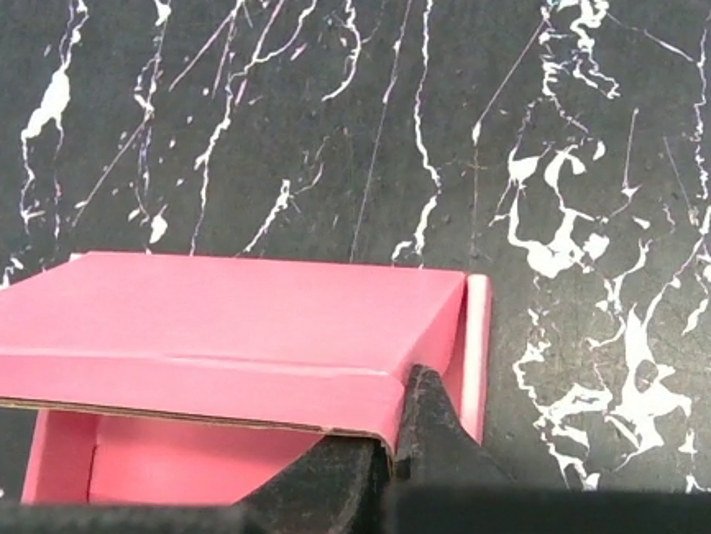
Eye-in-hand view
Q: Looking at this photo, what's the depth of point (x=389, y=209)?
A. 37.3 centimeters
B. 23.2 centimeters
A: B
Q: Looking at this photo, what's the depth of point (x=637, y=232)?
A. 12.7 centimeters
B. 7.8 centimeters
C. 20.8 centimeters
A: C
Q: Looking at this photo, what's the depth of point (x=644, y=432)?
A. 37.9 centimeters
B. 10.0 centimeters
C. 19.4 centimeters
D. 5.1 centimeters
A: C
